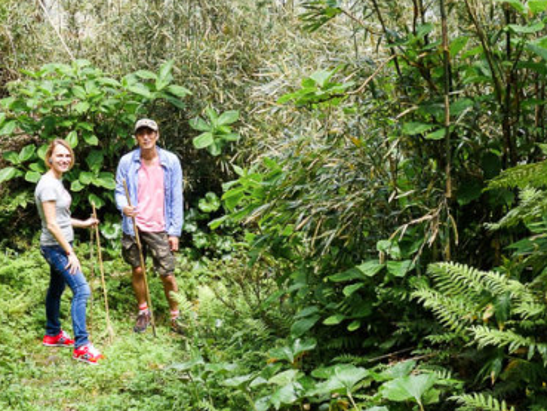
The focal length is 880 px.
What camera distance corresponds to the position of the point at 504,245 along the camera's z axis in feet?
13.0

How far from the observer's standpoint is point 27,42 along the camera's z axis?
10.5 meters

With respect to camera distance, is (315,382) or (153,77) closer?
(315,382)

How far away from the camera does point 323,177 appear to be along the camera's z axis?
4591 millimetres

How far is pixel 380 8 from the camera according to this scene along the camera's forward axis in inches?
171

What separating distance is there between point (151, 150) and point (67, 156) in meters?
0.85

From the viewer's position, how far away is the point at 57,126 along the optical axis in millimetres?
9615

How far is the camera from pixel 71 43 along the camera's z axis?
10.8 m

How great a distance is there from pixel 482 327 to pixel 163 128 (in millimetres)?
7381

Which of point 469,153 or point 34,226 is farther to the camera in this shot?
point 34,226

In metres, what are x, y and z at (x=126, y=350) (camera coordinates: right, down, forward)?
(-1.12, 1.09, 6.67)

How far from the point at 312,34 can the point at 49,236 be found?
2569mm

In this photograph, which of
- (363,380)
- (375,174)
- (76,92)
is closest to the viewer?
(363,380)

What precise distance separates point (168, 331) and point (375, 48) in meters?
3.75

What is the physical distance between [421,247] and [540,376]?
0.91 m

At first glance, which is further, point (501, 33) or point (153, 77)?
point (153, 77)

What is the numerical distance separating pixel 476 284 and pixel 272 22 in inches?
281

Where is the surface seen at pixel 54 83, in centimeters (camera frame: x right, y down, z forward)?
(-248, -137, 963)

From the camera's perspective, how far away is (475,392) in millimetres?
3577

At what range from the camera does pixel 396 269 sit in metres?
4.01

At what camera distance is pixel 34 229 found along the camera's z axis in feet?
31.9

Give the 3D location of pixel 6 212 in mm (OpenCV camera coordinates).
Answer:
(-2915, 78, 9369)

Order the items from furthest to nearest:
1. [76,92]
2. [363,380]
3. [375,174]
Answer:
[76,92] > [375,174] > [363,380]
